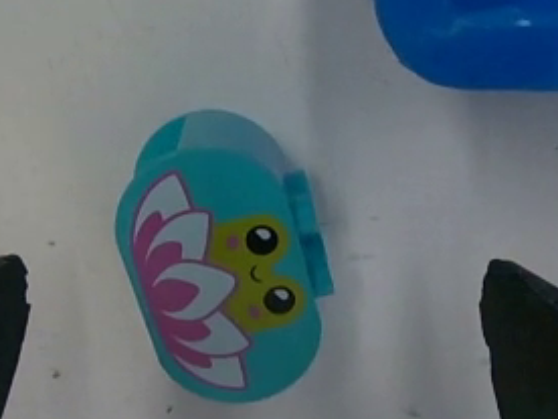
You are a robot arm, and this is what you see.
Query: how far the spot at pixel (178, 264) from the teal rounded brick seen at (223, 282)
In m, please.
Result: 0.010 m.
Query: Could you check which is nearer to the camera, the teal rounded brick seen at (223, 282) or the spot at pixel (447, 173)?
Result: The teal rounded brick seen at (223, 282).
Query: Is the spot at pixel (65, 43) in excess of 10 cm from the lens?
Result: Yes.
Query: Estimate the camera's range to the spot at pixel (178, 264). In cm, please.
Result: 16.9 cm.
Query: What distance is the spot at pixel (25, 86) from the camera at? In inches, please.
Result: 7.5 in.
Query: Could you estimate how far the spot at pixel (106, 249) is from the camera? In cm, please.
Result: 20.7 cm.
